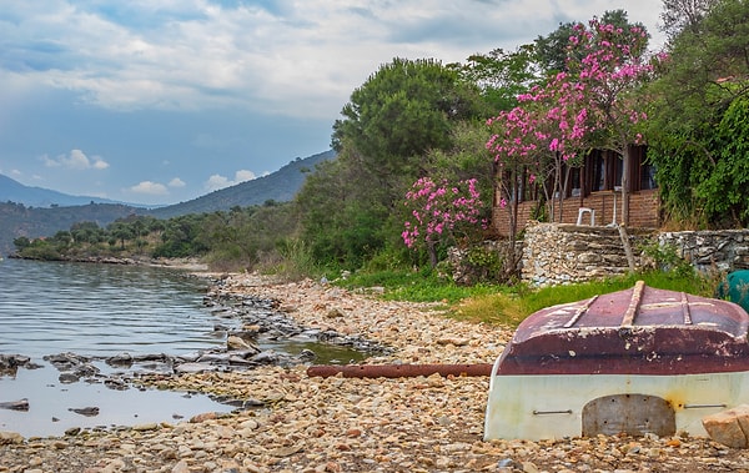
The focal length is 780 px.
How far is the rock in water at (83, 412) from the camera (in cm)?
819.5
